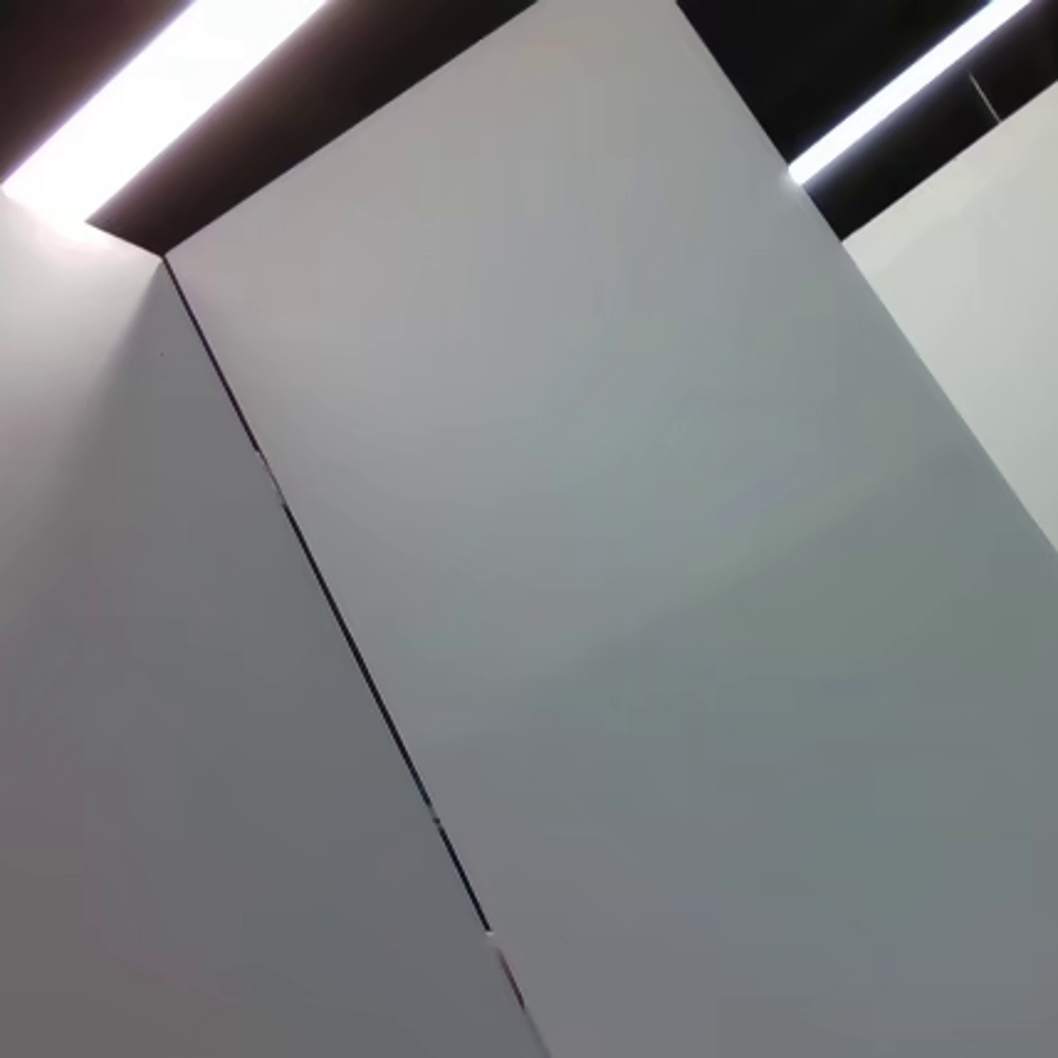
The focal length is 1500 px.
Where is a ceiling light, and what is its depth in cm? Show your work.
Position in the image: (87, 142)
Edges: (134, 60), (192, 124)
Size in pixels = √((192 - 134)² + (124 - 60)²) = 86 px
Actual size ≈ 20.2 cm
Depth = focal length · actual size / size in pixels = 1500 · 20.2 / 86 = 352.3 cm
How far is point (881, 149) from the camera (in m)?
4.541
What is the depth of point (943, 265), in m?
2.968
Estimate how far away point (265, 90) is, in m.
3.700
